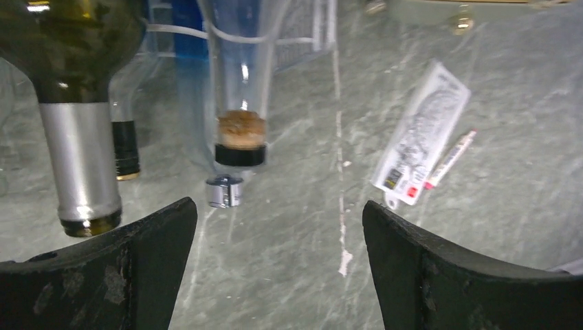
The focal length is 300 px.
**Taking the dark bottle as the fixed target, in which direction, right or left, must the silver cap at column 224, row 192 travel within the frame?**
Left.

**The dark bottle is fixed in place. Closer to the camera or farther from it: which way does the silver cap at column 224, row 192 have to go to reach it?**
Closer.

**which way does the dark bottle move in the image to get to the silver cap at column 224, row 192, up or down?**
Down.

